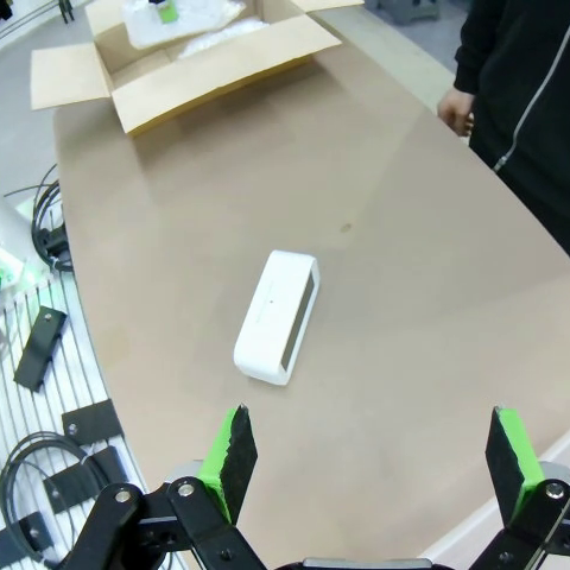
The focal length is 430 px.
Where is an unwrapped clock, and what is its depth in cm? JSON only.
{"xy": [277, 314], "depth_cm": 42.3}
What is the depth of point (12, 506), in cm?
47.7
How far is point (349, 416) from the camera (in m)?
0.450
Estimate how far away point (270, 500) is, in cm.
41.0
